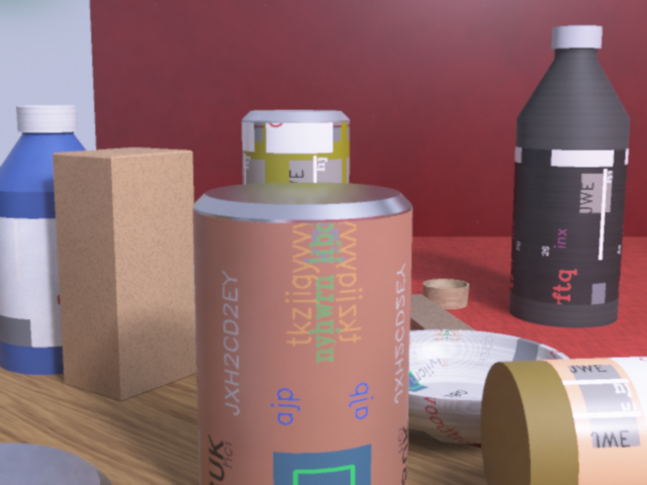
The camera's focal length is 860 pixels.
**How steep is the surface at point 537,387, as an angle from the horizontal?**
27 deg

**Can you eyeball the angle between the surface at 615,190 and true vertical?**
0 deg

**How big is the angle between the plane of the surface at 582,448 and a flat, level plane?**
68 deg

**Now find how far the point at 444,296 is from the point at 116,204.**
26.5 cm

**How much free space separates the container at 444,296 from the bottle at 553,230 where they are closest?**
2.8 cm

